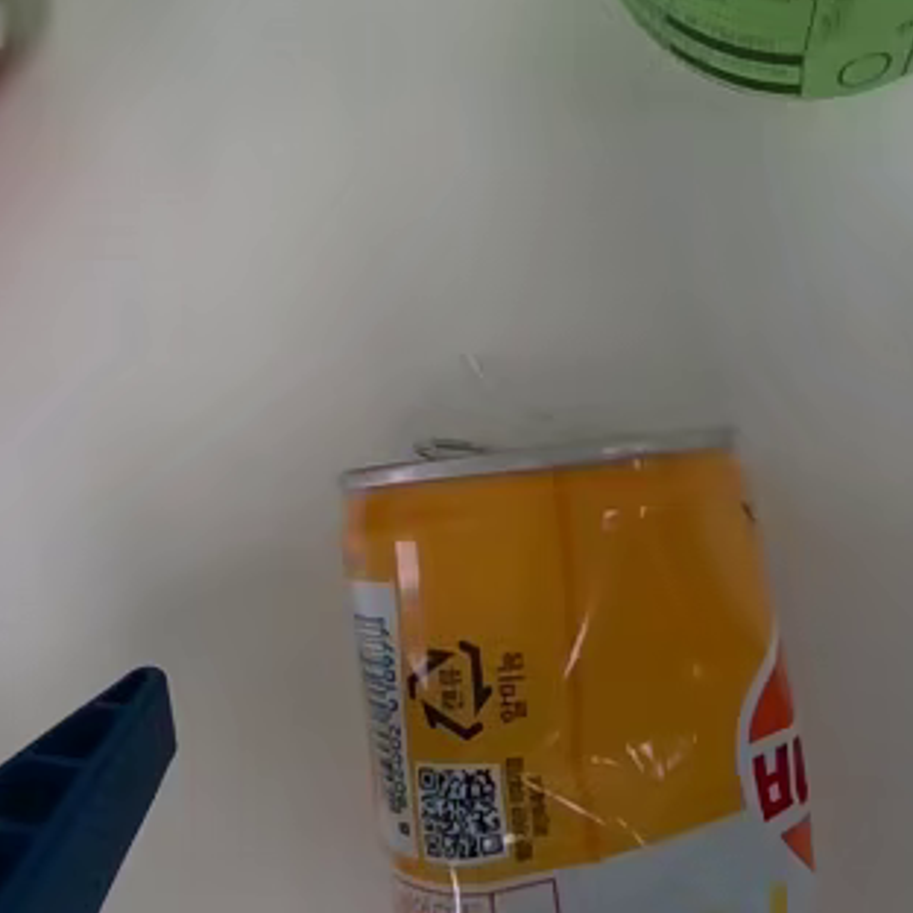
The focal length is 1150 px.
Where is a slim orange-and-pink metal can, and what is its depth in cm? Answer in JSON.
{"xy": [601, 823], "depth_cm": 12.5}
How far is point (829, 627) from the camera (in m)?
0.171
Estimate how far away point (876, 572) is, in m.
0.170
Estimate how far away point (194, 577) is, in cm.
18.7
